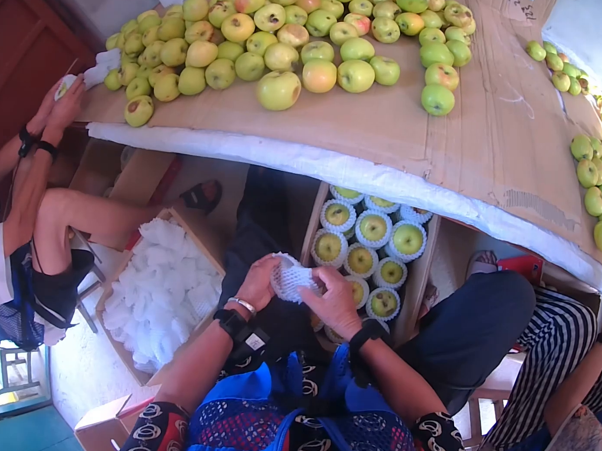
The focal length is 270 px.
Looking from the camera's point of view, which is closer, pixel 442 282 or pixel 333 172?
pixel 333 172

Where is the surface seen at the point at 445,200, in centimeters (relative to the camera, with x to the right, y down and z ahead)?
(22.7, -4.3, 37.5)

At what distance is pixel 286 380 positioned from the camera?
311mm

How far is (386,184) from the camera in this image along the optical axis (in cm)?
39.1

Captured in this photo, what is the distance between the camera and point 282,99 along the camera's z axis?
39.2 centimetres

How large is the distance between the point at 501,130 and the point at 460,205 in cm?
21.2

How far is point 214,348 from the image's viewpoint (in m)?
0.346

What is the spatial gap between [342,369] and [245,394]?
132 mm

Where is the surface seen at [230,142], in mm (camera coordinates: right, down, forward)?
(-121, -144, 431)

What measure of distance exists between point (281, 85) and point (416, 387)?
0.493 m

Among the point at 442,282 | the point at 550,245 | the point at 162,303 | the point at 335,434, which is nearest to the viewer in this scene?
the point at 335,434

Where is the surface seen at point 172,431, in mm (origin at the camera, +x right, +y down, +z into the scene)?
(-148, 227, 205)

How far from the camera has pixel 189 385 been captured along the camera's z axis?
0.297 meters

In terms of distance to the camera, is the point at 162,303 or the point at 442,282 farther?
the point at 442,282

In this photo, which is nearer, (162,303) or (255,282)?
(255,282)

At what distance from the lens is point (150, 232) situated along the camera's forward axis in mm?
532

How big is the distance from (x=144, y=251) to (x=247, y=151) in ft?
1.229

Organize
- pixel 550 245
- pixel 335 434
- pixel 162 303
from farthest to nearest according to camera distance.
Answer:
1. pixel 162 303
2. pixel 550 245
3. pixel 335 434

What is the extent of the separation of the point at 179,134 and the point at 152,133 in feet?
0.249

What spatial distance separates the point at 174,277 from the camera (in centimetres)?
57.9

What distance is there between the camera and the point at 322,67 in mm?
387

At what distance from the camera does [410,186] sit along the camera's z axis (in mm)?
382

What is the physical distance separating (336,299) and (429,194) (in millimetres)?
224
